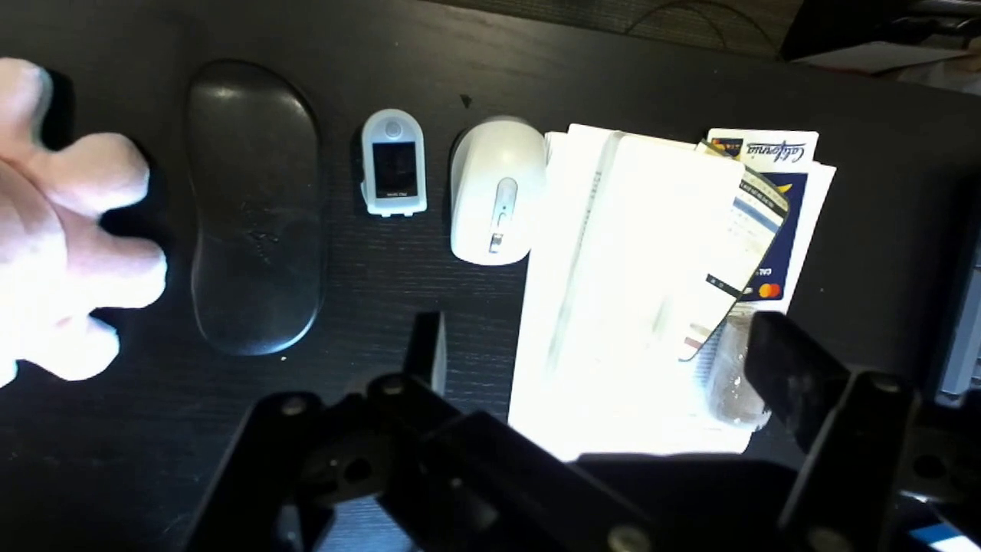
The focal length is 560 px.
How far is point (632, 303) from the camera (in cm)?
41.8
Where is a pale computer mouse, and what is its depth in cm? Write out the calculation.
Position in the image: (499, 154)
Opposite edges: (498, 117), (498, 264)
Size in the image = 264 - 117 = 147 px
Physical size ≈ 9.5 cm
Depth = focal length * physical size / size in the image = 560 * 9.5 / 147 = 36.2 cm
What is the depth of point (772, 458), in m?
0.51
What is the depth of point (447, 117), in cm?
35.9
